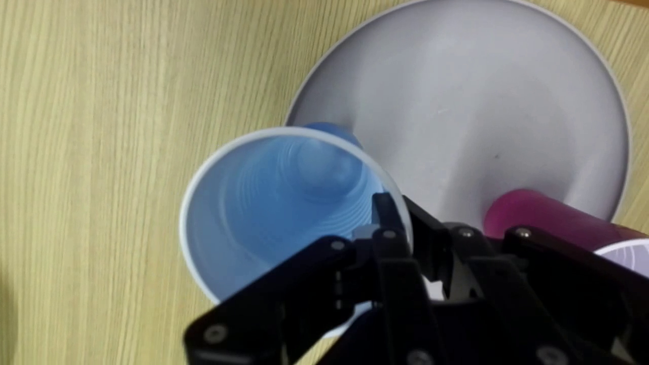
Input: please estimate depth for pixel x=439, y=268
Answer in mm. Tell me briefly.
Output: Pixel x=439, y=268 has a depth from the camera of 113 millimeters.
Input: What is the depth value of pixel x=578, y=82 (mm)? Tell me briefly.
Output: Pixel x=578, y=82 appears at a camera distance of 272 millimeters.
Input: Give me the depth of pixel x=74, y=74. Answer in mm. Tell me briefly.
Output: The z-distance from the camera to pixel x=74, y=74 is 296 millimeters.
